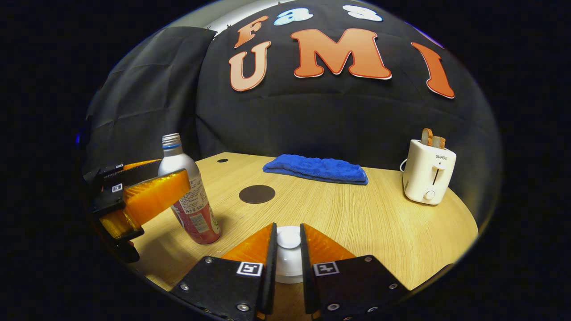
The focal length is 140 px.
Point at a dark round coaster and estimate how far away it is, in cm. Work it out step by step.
Location: (257, 194)
Edge pixels: (238, 194), (275, 194)
Span in pixels = 275 - 238 = 37 px
Physical span ~ 9.6 cm
Distance from the camera = focal length * physical span / span in pixels = 140 * 9.6 / 37 = 36.3 cm
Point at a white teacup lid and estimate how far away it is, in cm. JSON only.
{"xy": [288, 237], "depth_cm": 11.9}
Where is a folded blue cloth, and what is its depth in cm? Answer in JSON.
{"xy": [316, 168], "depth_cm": 45.9}
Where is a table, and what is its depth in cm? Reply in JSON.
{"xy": [379, 223], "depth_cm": 21.7}
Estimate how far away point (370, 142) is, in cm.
46.0
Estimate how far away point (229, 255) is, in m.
0.079
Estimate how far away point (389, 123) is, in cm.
38.5
